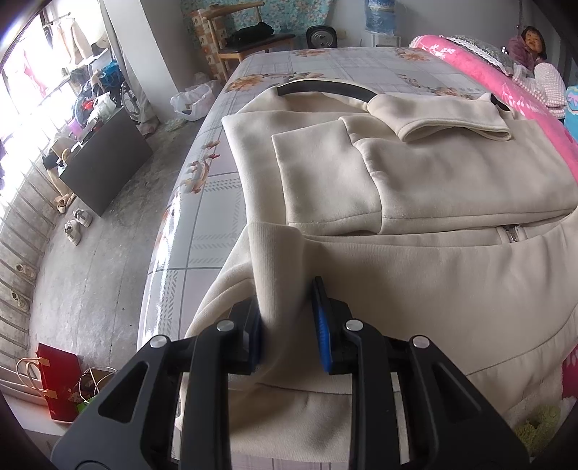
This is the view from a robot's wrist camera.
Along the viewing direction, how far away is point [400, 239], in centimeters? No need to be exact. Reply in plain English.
Point [400, 239] has a depth from the camera of 12 centimeters.

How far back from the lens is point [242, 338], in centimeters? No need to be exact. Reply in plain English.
Point [242, 338] has a depth from the camera of 7 centimeters.

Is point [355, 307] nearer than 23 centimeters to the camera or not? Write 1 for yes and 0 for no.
1

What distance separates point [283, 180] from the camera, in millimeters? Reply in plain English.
The range from the camera to point [283, 180] is 160 millimeters.

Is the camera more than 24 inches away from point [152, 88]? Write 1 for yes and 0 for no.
1

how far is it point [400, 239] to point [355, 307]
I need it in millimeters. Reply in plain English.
The vector from point [400, 239] to point [355, 307] has a length of 50 millimeters.

